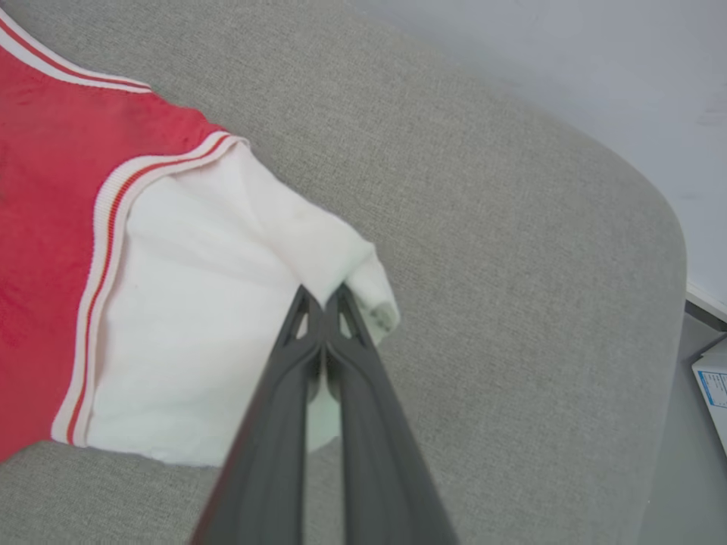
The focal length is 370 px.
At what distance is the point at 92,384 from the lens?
16.1 centimetres

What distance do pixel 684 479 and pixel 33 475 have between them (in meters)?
0.974

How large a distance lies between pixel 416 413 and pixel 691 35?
40.9 cm

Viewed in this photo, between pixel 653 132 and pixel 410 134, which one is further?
pixel 653 132

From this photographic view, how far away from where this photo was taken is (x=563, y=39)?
38.3 centimetres

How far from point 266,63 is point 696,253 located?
70.4 centimetres

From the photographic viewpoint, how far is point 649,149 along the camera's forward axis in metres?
0.468

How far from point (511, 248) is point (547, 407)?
4.22 inches

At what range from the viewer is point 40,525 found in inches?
6.32

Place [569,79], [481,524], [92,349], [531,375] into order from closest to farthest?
[92,349] < [481,524] < [531,375] < [569,79]

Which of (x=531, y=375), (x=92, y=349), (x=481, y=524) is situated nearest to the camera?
(x=92, y=349)

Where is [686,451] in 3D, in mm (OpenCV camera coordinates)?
(598, 332, 725)

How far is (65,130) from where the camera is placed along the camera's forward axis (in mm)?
177

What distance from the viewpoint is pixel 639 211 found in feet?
1.061

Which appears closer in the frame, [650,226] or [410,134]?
[410,134]

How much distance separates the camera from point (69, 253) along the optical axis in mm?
171

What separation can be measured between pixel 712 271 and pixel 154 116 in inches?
32.30

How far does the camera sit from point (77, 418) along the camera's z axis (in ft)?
0.529

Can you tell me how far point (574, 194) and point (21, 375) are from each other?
0.373 meters

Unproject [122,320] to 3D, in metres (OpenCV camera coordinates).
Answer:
(-0.114, 0.023, 0.162)

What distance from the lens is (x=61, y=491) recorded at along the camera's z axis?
164mm

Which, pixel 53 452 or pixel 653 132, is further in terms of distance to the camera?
pixel 653 132

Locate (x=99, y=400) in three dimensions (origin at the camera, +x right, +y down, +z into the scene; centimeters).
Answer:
(-12.4, 6.1, 15.9)
